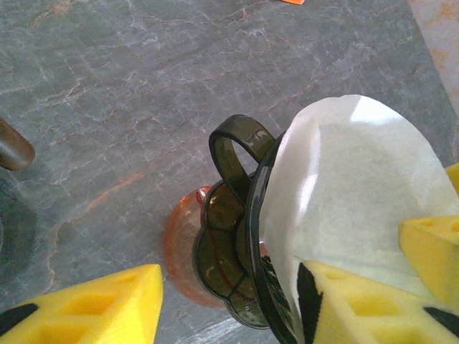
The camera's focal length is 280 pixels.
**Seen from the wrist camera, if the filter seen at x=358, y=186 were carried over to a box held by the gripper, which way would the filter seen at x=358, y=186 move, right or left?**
left

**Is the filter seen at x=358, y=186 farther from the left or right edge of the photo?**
left

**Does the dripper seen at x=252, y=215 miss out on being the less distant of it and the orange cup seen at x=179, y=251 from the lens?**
no

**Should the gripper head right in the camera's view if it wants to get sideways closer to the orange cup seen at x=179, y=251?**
no

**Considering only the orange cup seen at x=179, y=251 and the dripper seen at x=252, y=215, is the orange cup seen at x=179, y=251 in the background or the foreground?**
the background

